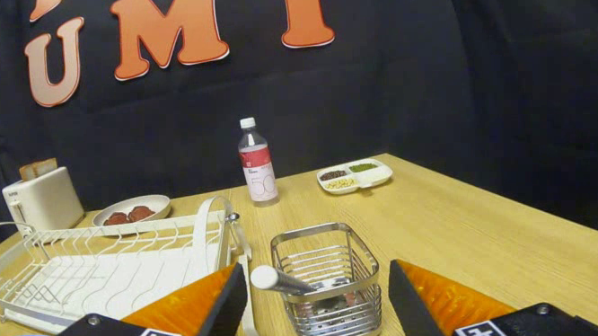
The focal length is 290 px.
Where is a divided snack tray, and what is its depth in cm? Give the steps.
Location: (355, 175)
Edge pixels: (319, 185), (390, 167)
Size in pixels = √((390 − 319)² + (185 − 167)²) = 73 px
Real size ≈ 15.1 cm
Depth = focal length × real size ÷ size in pixels = 290 × 15.1 ÷ 73 = 60.0 cm
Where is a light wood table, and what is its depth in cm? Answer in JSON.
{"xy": [446, 234], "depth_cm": 33.4}
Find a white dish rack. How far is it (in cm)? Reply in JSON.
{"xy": [105, 266], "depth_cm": 34.4}
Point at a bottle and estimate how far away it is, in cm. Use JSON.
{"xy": [257, 163], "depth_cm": 54.4}
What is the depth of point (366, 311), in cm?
18.3
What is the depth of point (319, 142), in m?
0.82
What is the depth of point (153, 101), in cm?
72.2
